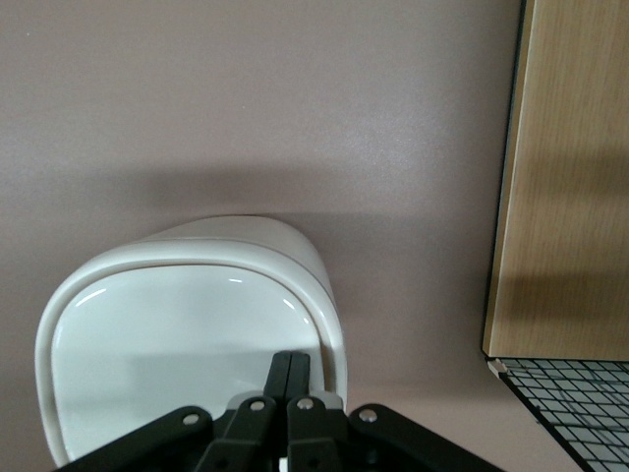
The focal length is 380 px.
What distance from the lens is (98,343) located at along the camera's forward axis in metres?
0.15

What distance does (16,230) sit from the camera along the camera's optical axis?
0.906ft

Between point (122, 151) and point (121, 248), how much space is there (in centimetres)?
14.2

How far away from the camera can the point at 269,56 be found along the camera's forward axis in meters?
0.25

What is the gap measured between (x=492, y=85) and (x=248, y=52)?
16.8 centimetres

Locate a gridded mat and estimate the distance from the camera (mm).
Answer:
(575, 409), 234 mm

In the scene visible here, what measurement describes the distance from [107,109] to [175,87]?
0.05 metres

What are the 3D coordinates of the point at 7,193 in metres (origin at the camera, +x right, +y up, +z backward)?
(-0.225, 0.031, -0.271)

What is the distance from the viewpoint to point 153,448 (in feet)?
0.30

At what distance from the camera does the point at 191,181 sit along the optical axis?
0.887 ft

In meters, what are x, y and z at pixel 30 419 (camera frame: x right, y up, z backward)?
(-0.235, -0.149, -0.307)

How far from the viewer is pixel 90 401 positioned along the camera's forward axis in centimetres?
15.6

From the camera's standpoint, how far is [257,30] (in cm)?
25.1

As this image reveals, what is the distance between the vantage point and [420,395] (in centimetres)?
30.6

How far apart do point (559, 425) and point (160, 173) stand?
301 mm

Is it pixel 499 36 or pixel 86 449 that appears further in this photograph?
pixel 499 36

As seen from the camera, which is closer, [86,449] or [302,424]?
[302,424]

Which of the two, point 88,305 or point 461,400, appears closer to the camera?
point 88,305
